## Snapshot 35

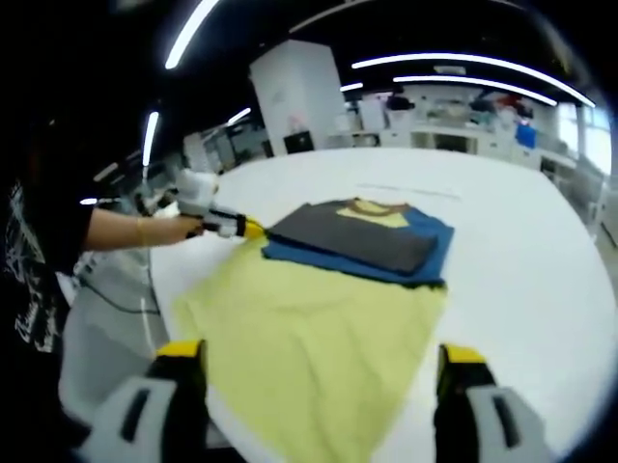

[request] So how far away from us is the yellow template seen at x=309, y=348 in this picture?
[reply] 19.7 cm from the camera.
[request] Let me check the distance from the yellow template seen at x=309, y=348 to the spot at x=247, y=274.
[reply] Somewhere around 18.2 cm.
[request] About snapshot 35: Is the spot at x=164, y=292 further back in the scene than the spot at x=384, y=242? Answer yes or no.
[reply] yes
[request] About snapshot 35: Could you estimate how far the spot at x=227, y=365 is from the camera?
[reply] About 19.4 cm.
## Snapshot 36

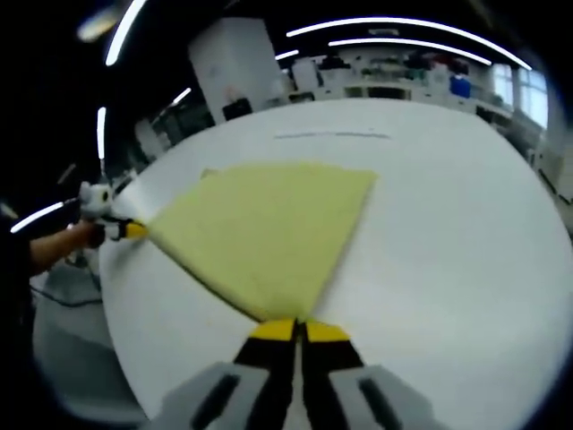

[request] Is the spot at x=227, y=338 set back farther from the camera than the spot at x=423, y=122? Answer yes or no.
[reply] no
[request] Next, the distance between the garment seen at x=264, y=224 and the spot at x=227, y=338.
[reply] I get 12.6 cm.
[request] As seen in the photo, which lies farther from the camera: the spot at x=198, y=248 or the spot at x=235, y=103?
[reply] The spot at x=235, y=103, I'd say.
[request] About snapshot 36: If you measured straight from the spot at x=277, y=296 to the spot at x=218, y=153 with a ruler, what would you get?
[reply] 51.9 cm
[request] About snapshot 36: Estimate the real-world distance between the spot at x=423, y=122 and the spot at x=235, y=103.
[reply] Somewhere around 267.2 cm.
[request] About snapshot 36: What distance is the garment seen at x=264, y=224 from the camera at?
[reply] Around 21.0 cm.
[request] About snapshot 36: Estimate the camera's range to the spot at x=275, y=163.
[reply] 32.1 cm from the camera.
